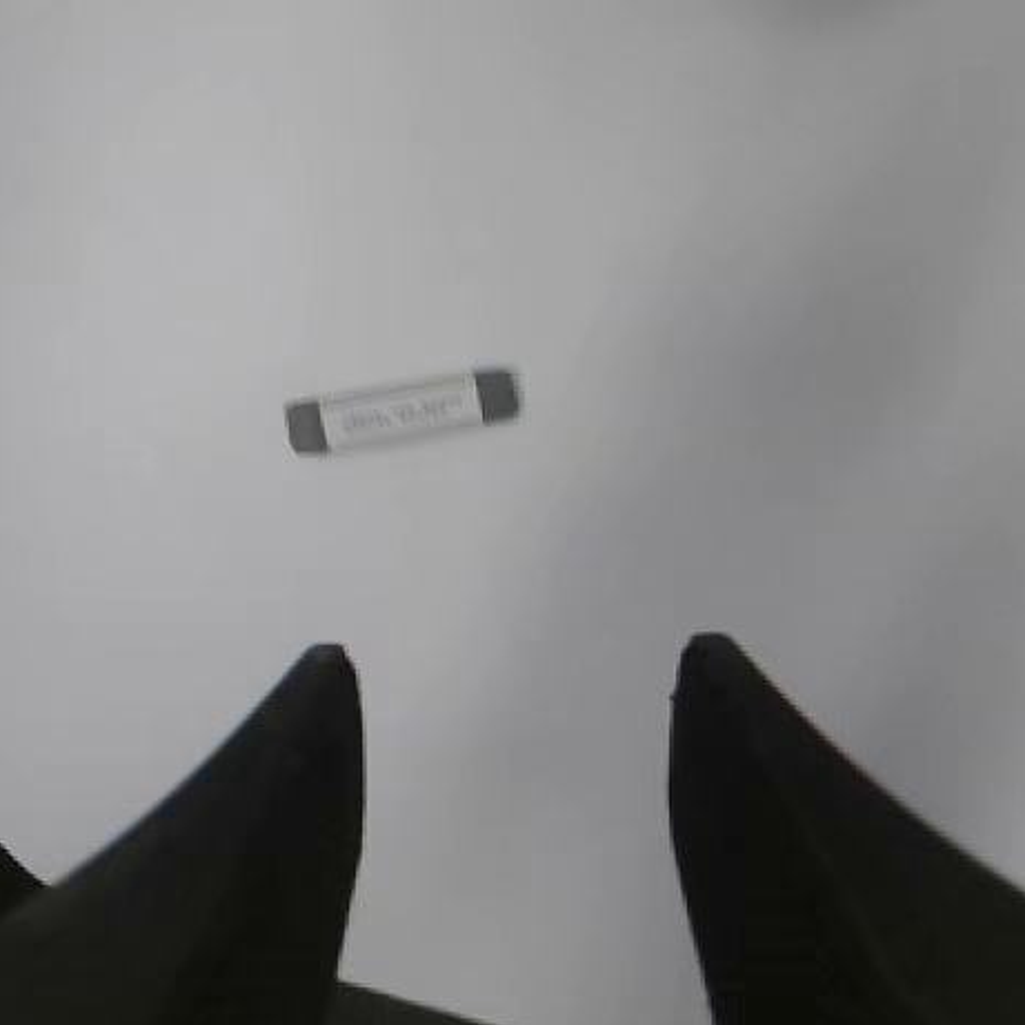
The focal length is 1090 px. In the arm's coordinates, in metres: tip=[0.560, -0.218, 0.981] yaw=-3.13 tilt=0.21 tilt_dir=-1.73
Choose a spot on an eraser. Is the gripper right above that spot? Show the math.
Eraser: at (403, 414)
Where the gripper would land: (486, 430)
Offset right in the picture ≈ -0.023 m
Offset up in the picture ≈ 0.006 m
Picture right, in the arm's axes = (cos(yaw), sin(yaw)) = (cos(-3.13), sin(-3.13)) = (-1.000, -0.012)
Picture up, in the arm's axes = (-sin(yaw), cos(yaw)) = (0.012, -1.000)
Move = offset right × picture right + offset up × picture up = -0.023 × (-1.000, -0.012) + 0.006 × (0.012, -1.000) = (0.023, -0.006) m
Goal = tip + move = (0.560, -0.218) + (0.023, -0.006) = (0.583, -0.224) m
Distance to move = √(0.023² + (-0.006)²) = 0.024 m
Lined up (within 0.02 m)? 0.024 ≥ 0.02, so no
